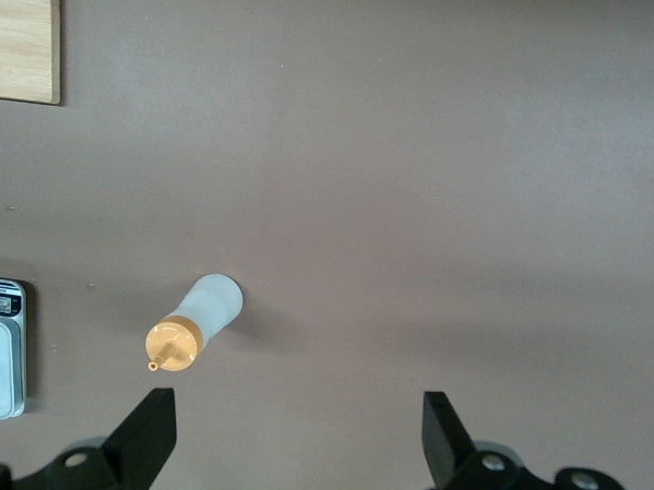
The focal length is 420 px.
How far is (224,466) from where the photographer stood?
62.6 centimetres

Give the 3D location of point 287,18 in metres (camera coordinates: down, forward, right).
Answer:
(-0.273, 0.505, -0.047)

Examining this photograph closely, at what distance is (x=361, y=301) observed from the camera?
567mm

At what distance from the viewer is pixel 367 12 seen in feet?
1.641

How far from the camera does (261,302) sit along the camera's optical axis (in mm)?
574

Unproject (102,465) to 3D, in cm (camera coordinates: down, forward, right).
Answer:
(5.7, 10.7, -5.8)

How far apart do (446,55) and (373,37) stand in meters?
0.089

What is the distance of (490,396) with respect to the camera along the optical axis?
1.914 ft

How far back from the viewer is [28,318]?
0.595 metres

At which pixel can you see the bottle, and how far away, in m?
(197, 322), 0.439 m

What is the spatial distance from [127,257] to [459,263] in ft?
1.456

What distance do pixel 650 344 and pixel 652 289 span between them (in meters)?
0.077

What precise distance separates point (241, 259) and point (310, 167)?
0.152 meters

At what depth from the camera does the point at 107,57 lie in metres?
0.524

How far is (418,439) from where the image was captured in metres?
0.601

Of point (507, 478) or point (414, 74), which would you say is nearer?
point (507, 478)

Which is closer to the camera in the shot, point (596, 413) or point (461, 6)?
point (461, 6)

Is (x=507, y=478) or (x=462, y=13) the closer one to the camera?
(x=507, y=478)
